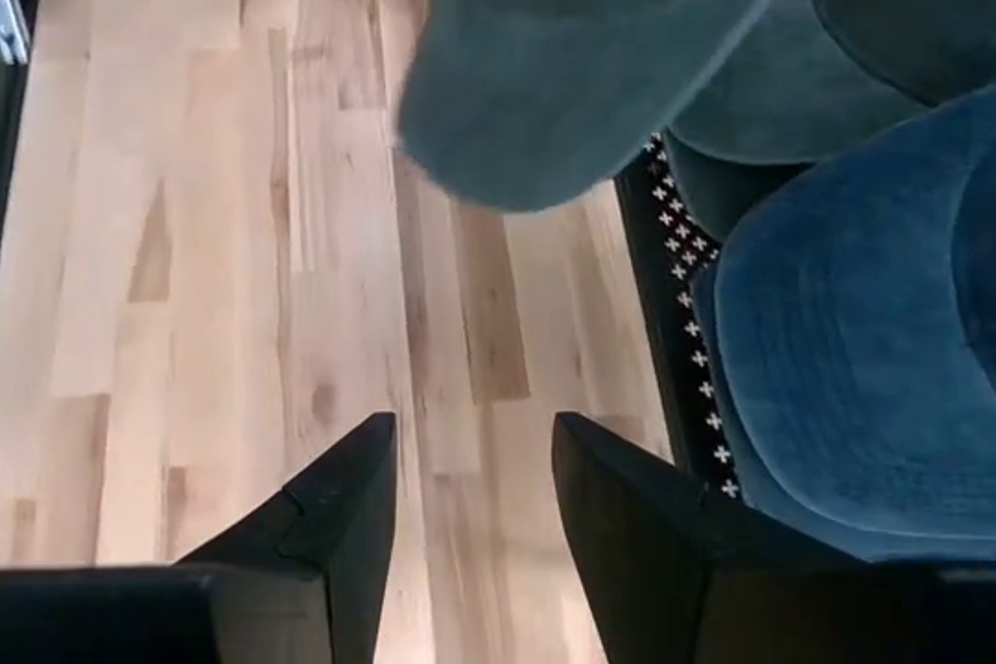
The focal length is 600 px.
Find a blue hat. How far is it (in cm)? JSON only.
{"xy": [860, 288], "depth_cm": 21.5}
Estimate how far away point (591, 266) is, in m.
0.489
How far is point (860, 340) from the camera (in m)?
0.214
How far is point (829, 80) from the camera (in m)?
0.263
